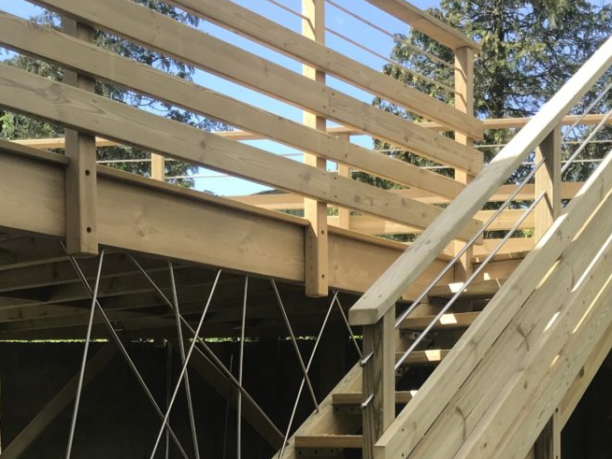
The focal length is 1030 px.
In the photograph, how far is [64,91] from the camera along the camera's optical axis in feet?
10.2

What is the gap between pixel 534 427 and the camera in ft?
12.4

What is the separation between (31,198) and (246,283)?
1194mm

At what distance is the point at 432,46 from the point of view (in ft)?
51.5

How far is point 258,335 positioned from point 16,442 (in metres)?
2.19

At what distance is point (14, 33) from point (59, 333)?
5.11m

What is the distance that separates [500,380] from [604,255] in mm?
983

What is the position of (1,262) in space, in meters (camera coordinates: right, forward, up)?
(-1.16, 3.91, -0.12)

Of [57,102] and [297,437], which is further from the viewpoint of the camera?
[297,437]

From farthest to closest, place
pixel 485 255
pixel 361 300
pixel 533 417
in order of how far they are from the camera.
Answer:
pixel 485 255 > pixel 533 417 > pixel 361 300

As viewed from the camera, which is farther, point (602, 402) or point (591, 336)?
point (602, 402)

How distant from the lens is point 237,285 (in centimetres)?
505

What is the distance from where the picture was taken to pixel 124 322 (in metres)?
6.72

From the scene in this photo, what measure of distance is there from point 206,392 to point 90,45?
5.89m

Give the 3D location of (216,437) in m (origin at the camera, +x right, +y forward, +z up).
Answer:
(-0.75, 8.69, -1.75)

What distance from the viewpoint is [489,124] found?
649 centimetres

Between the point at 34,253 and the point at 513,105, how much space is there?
13.3 metres

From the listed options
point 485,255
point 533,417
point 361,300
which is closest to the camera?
point 361,300

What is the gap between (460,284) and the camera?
4.86 meters

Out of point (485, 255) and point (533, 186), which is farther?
point (533, 186)

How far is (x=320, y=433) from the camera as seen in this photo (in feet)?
13.1

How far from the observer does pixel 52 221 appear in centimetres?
318

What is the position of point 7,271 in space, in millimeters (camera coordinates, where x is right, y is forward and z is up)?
(-1358, 4673, -192)
